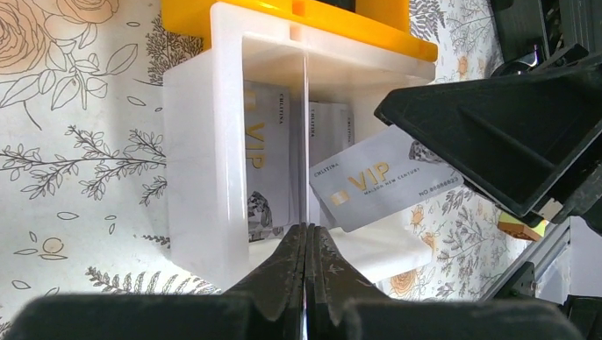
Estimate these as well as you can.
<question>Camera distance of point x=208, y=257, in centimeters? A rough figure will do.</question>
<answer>15 centimeters</answer>
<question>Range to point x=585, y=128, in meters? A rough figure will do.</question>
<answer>0.15 meters</answer>
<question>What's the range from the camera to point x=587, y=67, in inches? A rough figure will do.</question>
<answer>6 inches</answer>
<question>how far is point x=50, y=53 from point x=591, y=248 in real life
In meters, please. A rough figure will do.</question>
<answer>0.84 meters</answer>
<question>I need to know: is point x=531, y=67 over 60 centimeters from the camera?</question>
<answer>No</answer>
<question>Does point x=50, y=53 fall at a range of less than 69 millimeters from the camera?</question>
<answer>No</answer>
